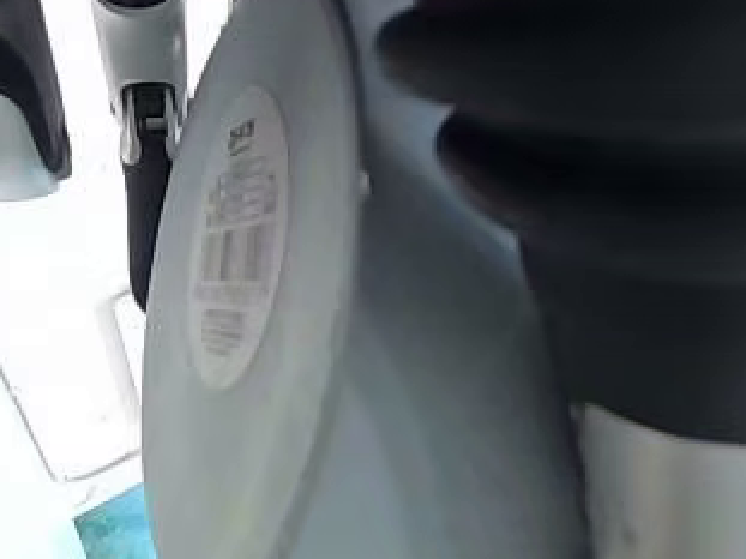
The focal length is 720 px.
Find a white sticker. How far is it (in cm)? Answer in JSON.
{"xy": [243, 197], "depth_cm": 10.0}
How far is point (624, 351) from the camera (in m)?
0.063
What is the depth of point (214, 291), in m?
0.105
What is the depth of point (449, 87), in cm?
6.1
